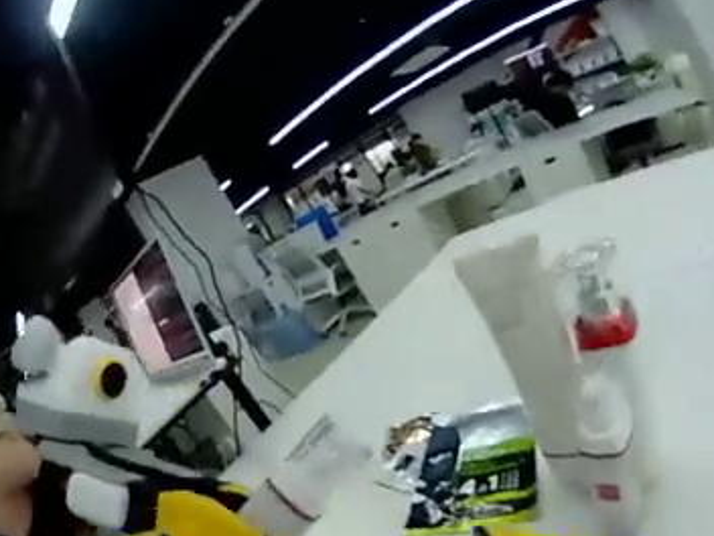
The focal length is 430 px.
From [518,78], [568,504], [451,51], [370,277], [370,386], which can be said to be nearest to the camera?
[568,504]

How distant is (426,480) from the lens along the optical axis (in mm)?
348

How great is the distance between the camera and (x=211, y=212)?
495.3 cm

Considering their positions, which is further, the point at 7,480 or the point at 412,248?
the point at 412,248

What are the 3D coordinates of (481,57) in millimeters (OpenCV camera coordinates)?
(1684, -2868, 5058)

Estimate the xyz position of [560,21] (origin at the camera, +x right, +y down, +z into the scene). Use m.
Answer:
(2.646, -3.305, 4.382)

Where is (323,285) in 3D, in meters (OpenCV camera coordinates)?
(-0.289, 0.148, 3.688)

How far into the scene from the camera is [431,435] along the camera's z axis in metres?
0.41

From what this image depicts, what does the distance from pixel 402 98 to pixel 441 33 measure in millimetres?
1112

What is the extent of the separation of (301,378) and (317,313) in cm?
75.9

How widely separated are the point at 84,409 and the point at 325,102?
18.901ft

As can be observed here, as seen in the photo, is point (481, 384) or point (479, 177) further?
point (479, 177)

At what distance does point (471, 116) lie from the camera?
204.90 inches

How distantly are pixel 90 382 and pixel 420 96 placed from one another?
235.46 inches

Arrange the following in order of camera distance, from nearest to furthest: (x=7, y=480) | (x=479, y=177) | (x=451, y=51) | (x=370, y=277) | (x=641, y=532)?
1. (x=7, y=480)
2. (x=641, y=532)
3. (x=479, y=177)
4. (x=370, y=277)
5. (x=451, y=51)

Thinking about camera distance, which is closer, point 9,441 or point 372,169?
point 9,441

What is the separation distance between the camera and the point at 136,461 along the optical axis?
20.9 cm

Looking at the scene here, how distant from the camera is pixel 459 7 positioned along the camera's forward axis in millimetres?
4190

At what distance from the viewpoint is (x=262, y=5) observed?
298.5 cm

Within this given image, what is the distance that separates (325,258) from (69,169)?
317.7 centimetres

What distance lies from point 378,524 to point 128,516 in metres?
0.25

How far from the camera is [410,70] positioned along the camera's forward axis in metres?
5.38

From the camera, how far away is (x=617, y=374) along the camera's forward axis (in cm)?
19.6
